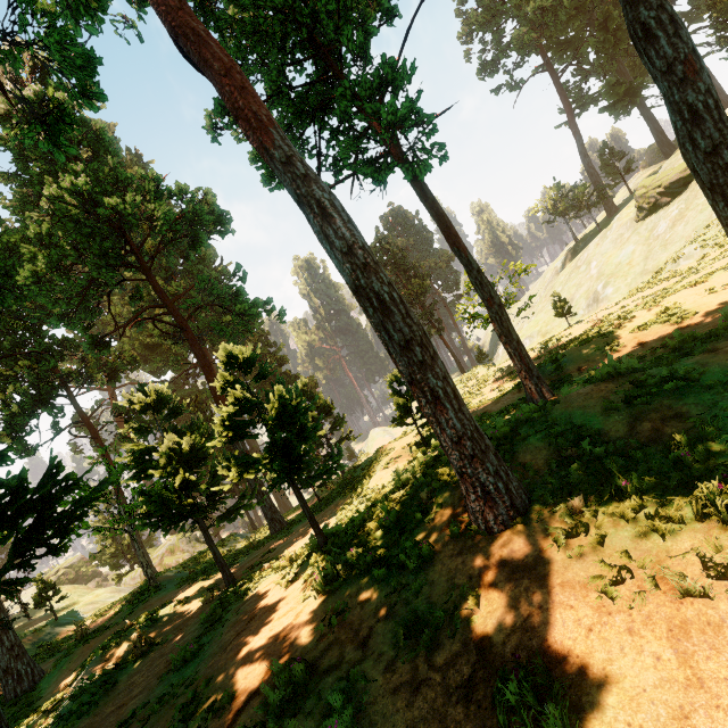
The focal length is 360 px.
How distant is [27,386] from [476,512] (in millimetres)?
33117

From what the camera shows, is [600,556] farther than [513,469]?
No

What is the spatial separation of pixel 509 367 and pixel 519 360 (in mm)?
17529

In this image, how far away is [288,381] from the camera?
1774 inches

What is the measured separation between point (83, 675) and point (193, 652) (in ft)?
20.1

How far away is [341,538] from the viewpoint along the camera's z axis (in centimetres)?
955

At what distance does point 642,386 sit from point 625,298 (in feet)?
91.7

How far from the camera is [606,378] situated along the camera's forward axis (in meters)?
8.05

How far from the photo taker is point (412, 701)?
14.1 ft

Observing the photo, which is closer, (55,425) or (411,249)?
(55,425)

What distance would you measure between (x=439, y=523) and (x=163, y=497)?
1034 cm

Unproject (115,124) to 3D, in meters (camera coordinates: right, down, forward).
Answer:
(-36.62, -35.28, 53.62)

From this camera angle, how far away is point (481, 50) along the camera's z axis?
185 feet

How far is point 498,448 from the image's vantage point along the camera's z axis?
8.06m

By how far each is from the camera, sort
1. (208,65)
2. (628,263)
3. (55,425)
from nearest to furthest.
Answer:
(208,65)
(55,425)
(628,263)

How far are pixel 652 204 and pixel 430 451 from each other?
38370 mm

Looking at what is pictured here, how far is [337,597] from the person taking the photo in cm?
742

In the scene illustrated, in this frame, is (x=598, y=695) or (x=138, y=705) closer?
(x=598, y=695)

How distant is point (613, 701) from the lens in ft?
10.4

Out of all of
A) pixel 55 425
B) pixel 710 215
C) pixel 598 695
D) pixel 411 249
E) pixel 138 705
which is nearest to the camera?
pixel 598 695

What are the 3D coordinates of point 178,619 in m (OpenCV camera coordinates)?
(-6.77, 9.30, 13.26)

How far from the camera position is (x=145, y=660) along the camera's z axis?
11195mm

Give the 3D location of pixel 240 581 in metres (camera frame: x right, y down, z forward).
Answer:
(-4.33, 7.64, 12.77)
